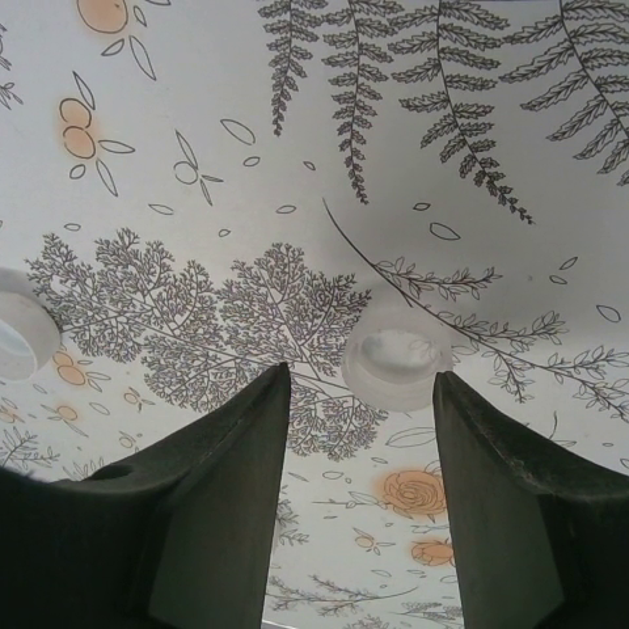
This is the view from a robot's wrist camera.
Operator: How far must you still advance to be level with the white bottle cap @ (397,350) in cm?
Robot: 1.4
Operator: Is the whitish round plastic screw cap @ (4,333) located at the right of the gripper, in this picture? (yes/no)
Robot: No.
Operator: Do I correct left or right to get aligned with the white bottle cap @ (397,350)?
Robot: right
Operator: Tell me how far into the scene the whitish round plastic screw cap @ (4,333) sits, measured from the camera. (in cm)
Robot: 18.3
